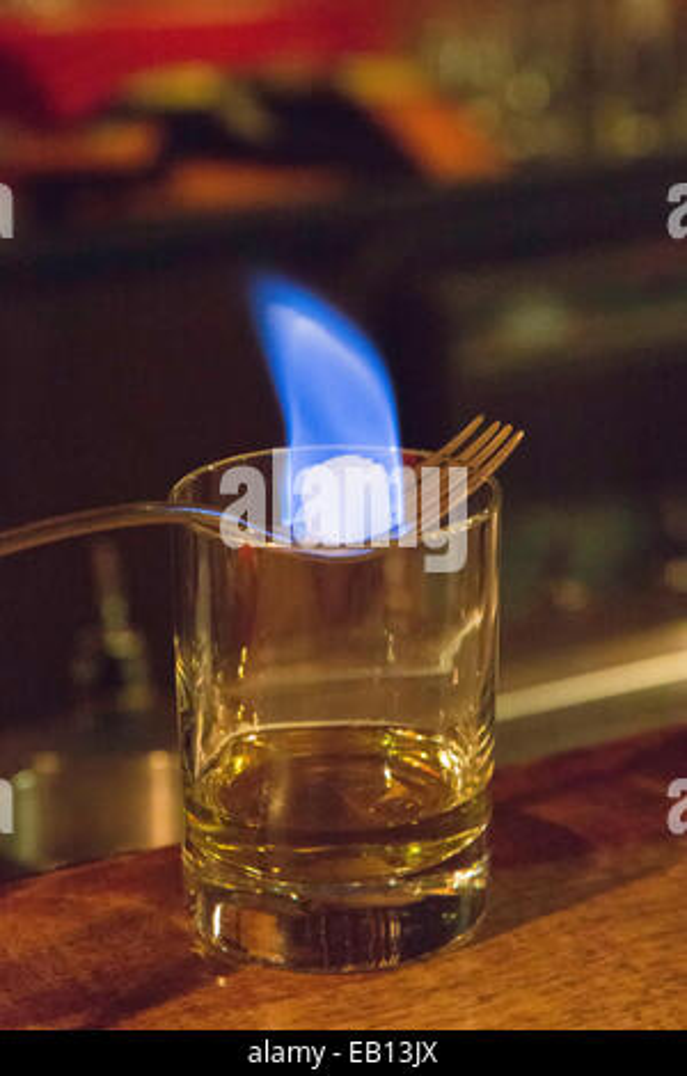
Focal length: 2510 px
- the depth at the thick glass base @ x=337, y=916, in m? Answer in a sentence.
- The thick glass base @ x=337, y=916 is at a depth of 0.571 m.
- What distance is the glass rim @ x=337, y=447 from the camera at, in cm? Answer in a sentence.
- The distance from the camera to the glass rim @ x=337, y=447 is 60.7 cm.
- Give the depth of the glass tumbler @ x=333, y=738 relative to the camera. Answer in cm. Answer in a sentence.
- The distance between the lens and the glass tumbler @ x=333, y=738 is 59.4 cm.
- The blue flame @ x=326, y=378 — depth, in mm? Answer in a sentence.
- The depth of the blue flame @ x=326, y=378 is 617 mm.
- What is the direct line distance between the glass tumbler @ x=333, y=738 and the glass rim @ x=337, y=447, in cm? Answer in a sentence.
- Between the glass tumbler @ x=333, y=738 and the glass rim @ x=337, y=447, the distance is 7.1 cm.
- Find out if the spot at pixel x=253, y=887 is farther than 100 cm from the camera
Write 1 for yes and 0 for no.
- 0
